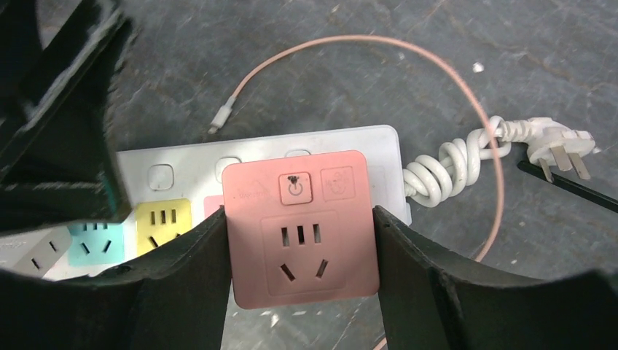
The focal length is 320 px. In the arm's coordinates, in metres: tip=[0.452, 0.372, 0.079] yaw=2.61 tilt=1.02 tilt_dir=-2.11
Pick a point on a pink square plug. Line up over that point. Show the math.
Pink square plug: at (300, 226)
Spot straight below the gripper: (304, 211)
Error right in the picture ≈ -0.001 m
Error up in the picture ≈ -0.006 m
Picture right, in the arm's axes = (cos(yaw), sin(yaw)) = (cos(2.61), sin(2.61)) = (-0.862, 0.507)
Picture up, in the arm's axes = (-sin(yaw), cos(yaw)) = (-0.507, -0.862)
Move = error right × picture right + error up × picture up = -0.001 × (-0.862, 0.507) + (-0.006) × (-0.507, -0.862) = (0.004, 0.005) m
Goal = tip + move = (0.452, 0.372) + (0.004, 0.005) = (0.456, 0.377) m
Distance to move = √(0.004² + 0.005²) = 0.006 m
Lined up before moving (within 0.02 m)? 0.006 < 0.02, so yes
